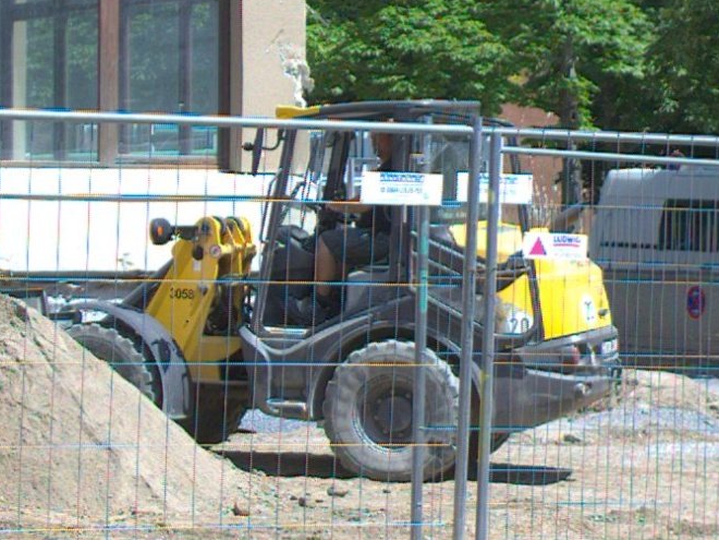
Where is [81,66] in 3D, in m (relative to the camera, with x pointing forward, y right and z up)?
(33.22, -2.48, 1.80)

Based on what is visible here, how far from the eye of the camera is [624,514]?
72.7 feet

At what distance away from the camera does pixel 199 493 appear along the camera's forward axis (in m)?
21.7

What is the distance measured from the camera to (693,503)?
76.8ft

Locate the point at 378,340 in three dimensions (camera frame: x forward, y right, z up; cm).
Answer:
(2431, 12, -46)

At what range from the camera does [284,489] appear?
74.1ft

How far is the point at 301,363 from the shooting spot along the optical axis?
24.4m

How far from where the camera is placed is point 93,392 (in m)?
22.1

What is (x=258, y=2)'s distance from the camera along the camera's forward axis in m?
34.2

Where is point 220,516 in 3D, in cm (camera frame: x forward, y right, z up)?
(2139, -80, -140)

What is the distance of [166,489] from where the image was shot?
21.6 m

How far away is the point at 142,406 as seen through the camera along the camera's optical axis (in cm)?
2214
